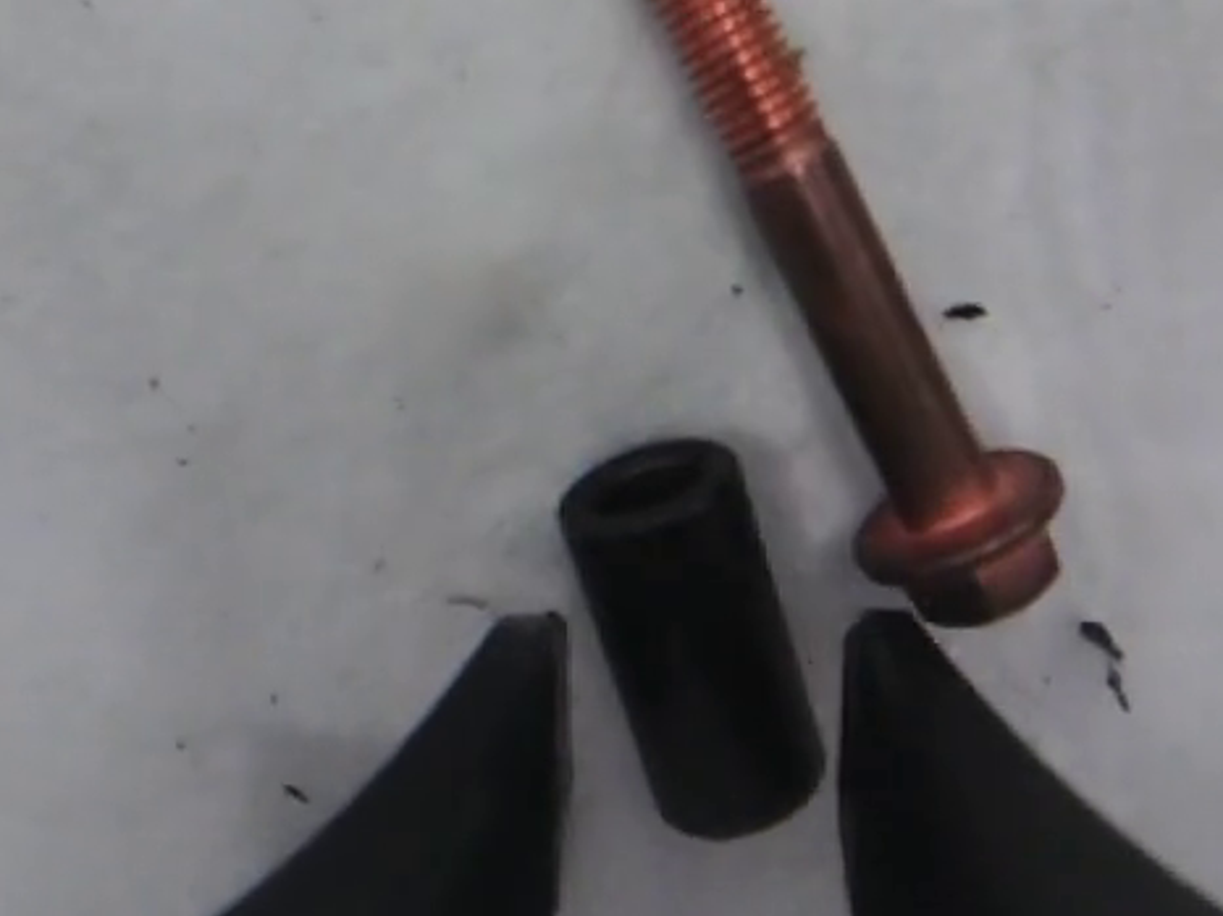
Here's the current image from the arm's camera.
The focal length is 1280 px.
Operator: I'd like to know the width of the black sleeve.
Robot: 17 mm
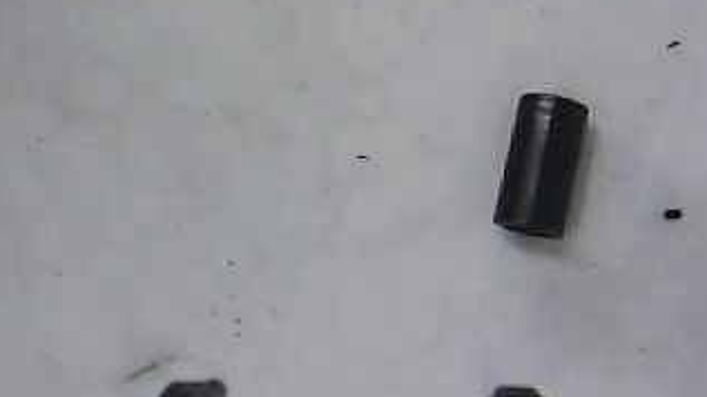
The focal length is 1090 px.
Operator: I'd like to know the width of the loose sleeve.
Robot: 19 mm
